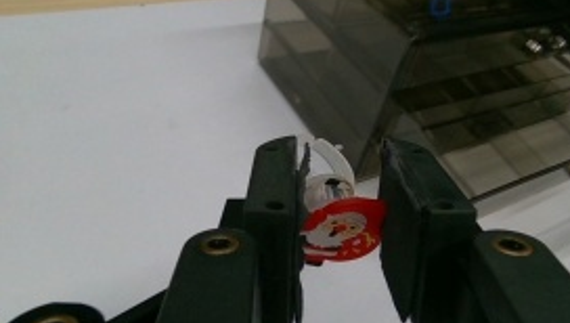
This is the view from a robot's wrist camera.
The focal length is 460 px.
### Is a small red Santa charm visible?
yes

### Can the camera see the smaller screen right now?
no

